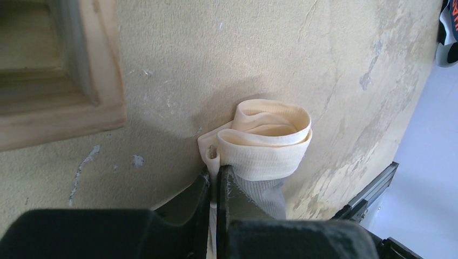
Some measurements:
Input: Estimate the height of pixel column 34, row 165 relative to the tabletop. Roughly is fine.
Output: Its height is 0 mm.
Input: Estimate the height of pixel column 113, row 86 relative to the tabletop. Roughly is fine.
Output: Its height is 50 mm.
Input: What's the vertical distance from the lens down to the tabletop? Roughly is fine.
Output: It's 105 mm up.
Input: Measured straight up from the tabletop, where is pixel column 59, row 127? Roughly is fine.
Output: Its height is 50 mm.
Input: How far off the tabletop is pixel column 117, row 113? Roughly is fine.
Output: Its height is 50 mm.
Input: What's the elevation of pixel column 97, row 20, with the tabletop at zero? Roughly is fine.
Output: It's 50 mm up.
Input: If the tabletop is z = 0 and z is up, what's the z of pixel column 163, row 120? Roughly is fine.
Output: It's 0 mm up.
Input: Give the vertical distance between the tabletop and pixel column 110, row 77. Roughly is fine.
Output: Its height is 50 mm.
